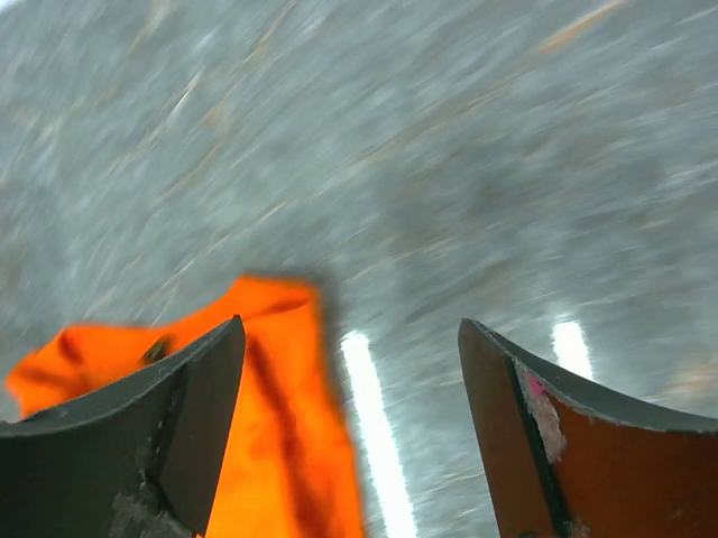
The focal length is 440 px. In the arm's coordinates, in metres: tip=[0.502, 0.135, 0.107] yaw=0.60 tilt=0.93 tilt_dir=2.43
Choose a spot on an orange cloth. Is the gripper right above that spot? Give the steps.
Orange cloth: at (287, 479)
Going straight down, the gripper lands at: (406, 312)
Gap right in the picture ≈ -0.057 m
Gap up in the picture ≈ -0.086 m
Picture right, in the arm's axes = (cos(yaw), sin(yaw)) = (cos(0.60), sin(0.60)) = (0.825, 0.565)
Picture up, in the arm's axes = (-sin(yaw), cos(yaw)) = (-0.565, 0.825)
Move = gap right · picture right + gap up · picture up = -0.057 · (0.825, 0.565) + (-0.086) · (-0.565, 0.825) = (0.002, -0.103) m
Goal = tip + move = (0.502, 0.135) + (0.002, -0.103) = (0.504, 0.032) m
Distance to move = √(0.002² + (-0.103)²) = 0.103 m
Lined up (within 0.02 m)? 0.103 ≥ 0.02, so no
